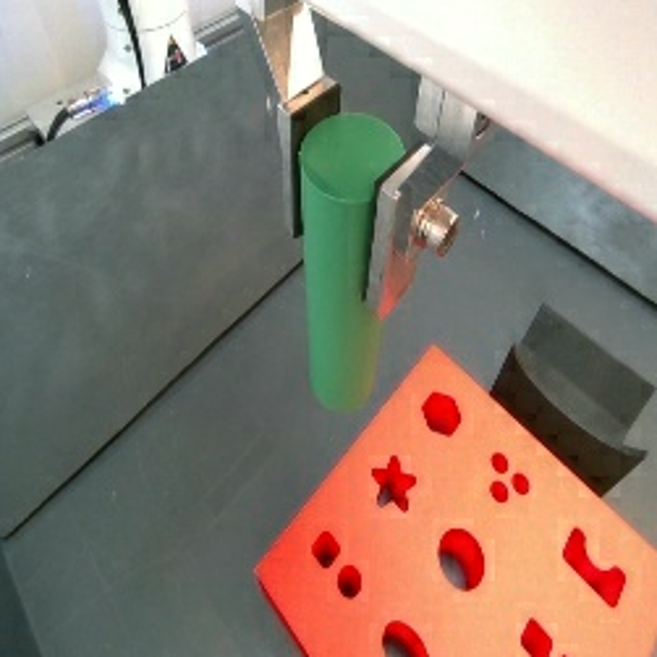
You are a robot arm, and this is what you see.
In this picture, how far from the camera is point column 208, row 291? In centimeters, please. 45.0 centimeters
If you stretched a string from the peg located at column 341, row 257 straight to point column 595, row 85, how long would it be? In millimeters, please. 82 millimeters
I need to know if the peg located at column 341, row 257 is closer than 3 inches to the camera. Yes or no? No
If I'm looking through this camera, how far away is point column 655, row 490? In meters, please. 0.395 meters
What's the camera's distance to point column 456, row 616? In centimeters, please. 29.5 centimeters
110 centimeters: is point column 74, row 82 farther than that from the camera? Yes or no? No
